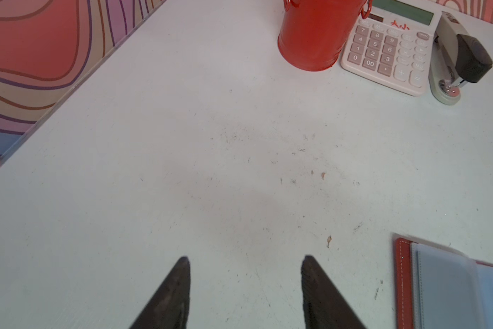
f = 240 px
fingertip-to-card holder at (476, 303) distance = 0.257 m.
